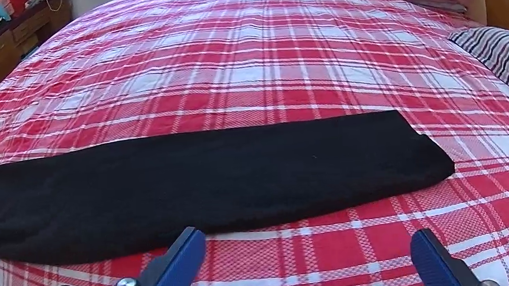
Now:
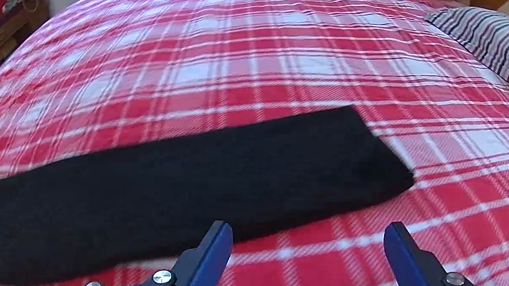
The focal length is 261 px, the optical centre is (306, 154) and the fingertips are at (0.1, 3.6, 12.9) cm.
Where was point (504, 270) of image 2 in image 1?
out of view
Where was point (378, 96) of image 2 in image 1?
[415, 104]
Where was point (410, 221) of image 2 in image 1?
[453, 202]
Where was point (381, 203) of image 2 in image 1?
[428, 187]
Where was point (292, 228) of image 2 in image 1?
[352, 206]
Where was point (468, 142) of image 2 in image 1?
[491, 144]
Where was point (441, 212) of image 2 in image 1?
[476, 196]
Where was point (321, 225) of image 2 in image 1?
[381, 203]
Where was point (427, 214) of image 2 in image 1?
[465, 197]
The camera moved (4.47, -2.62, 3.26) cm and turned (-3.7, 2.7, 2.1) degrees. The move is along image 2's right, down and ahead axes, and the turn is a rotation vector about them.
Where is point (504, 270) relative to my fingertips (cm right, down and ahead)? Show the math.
In image 1: out of view, so can't triangulate
Depth by eye: about 14.0 cm
Right of the camera: about 14.9 cm
Down from the camera: about 8.8 cm
Offset = (right, down, depth) - fingertips = (14.9, 8.8, 14.0) - (0.1, 3.6, 12.9) = (14.8, 5.2, 1.1) cm
Between the fingers? no
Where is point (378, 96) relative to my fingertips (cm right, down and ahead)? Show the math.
In image 1: (415, 104)
Lens distortion: too large to triangulate
Depth by eye: about 30.4 cm
Right of the camera: about 8.8 cm
Down from the camera: about -7.0 cm
Offset = (right, down, depth) - fingertips = (8.8, -7.0, 30.4) - (0.1, 3.6, 12.9) = (8.7, -10.6, 17.5) cm
Between the fingers? no
